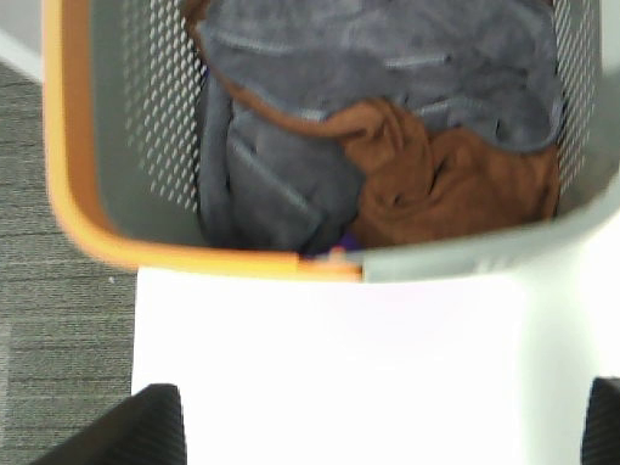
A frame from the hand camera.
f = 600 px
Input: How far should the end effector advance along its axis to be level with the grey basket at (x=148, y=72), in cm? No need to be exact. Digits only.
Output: 28
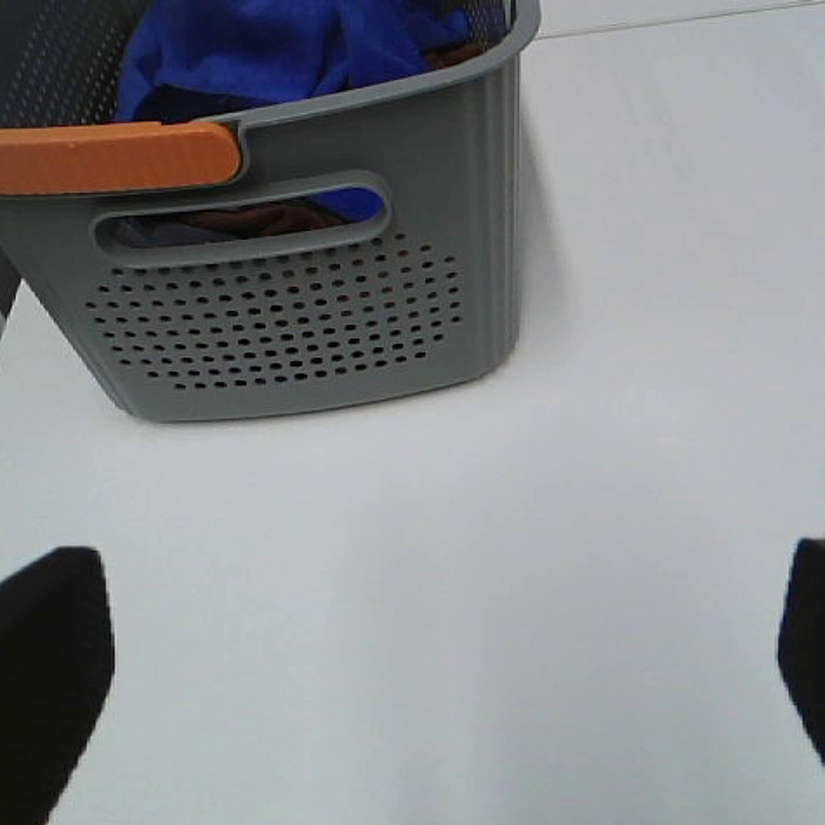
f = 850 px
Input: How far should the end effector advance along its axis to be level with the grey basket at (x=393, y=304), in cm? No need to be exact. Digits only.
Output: 29
